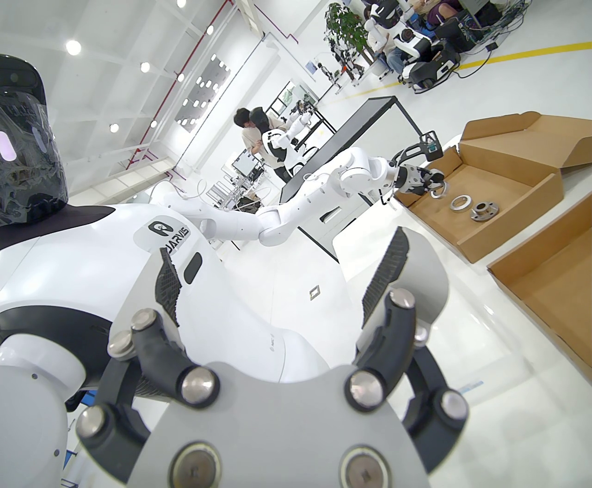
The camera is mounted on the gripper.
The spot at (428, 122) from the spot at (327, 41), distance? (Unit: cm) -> 308
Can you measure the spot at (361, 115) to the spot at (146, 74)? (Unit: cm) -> 502
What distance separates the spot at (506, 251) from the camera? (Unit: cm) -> 40
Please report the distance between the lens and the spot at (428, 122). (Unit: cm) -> 235
